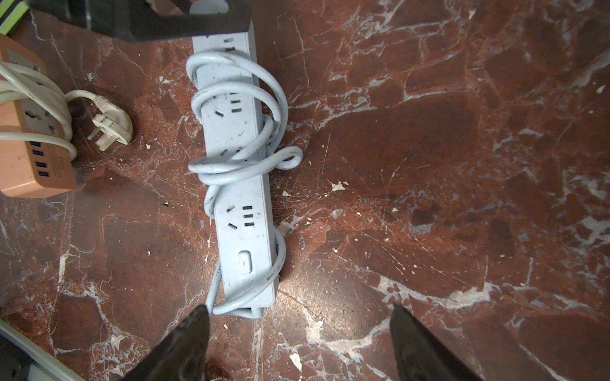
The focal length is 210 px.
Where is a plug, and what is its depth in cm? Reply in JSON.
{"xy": [113, 122], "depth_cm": 23.8}
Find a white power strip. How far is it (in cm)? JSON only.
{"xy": [227, 111], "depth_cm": 16.6}
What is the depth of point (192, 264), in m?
0.23
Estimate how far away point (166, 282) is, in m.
0.24
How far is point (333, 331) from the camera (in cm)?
19.8
